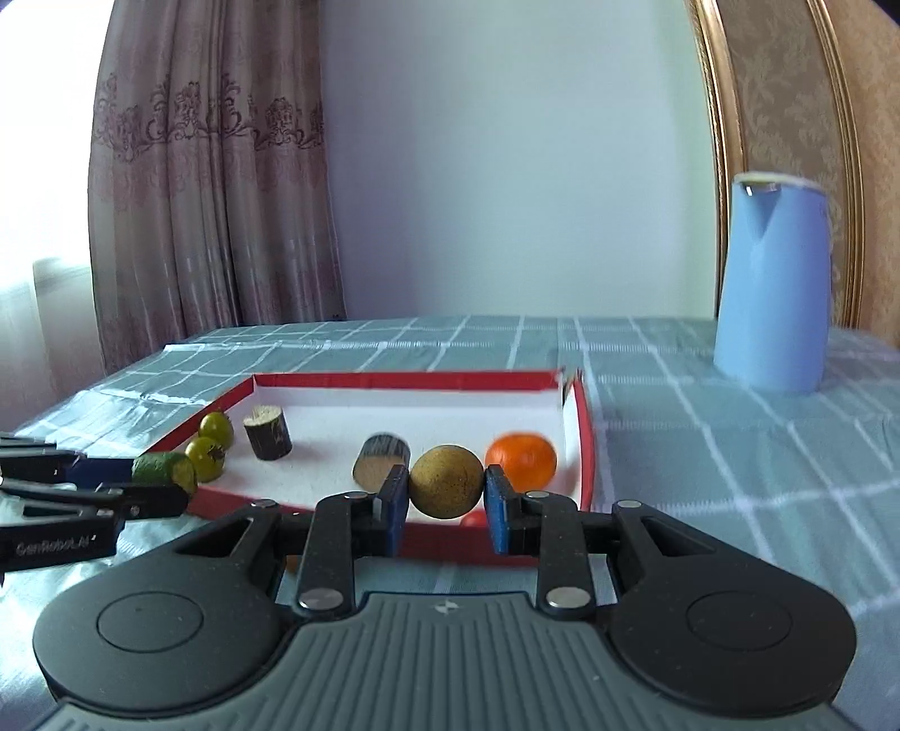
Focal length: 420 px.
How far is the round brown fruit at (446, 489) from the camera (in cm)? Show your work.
Real size ≈ 2.4 cm
Opposite edges: (446, 445), (446, 519)
Apparent size = 519 - 445 = 74 px
Distance from the camera = focal length * real size / apparent size = 420 * 2.4 / 74 = 13.6 cm
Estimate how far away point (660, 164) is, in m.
0.871
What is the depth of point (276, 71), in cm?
106.7
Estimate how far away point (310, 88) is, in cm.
121.1
